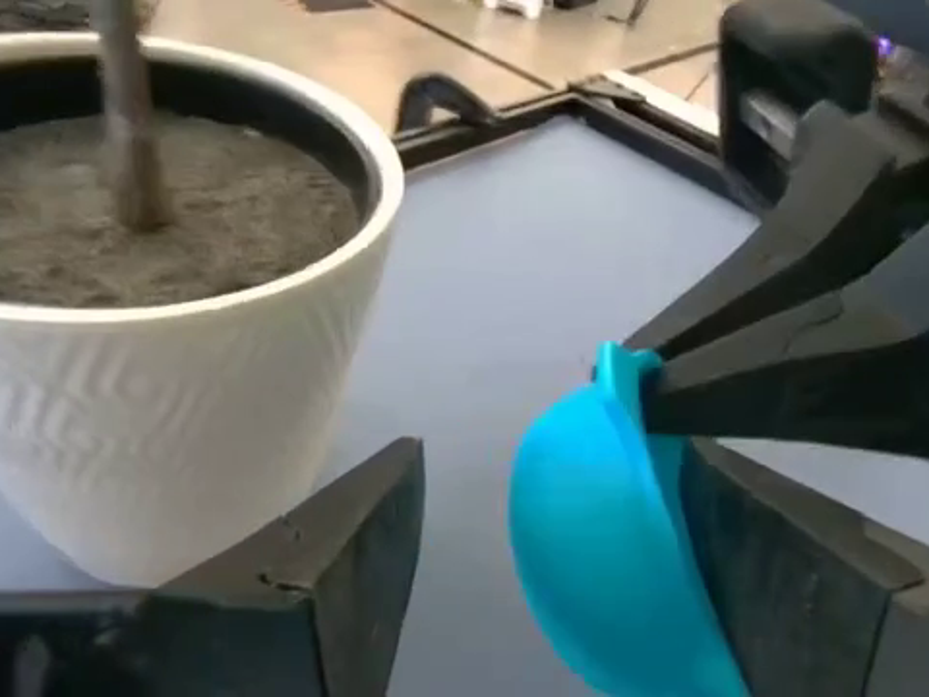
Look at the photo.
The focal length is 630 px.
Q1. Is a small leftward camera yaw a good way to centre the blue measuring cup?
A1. no

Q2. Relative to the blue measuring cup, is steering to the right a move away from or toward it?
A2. toward

